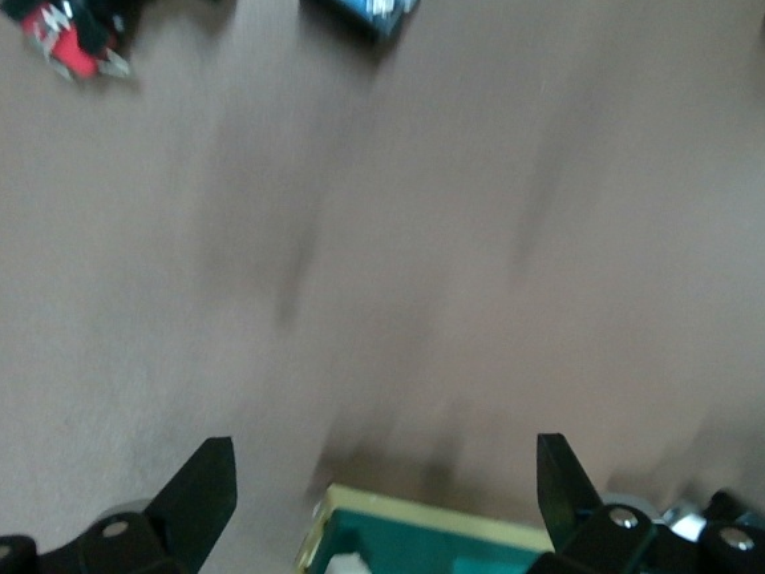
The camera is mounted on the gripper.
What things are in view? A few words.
Black gripper fingers, yellow-rimmed teal box, red-and-black object, blue-and-black object

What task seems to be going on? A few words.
Possibly sorting small objects

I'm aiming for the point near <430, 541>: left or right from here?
right

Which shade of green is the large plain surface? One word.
Grey

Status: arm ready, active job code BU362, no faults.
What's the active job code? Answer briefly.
BU362

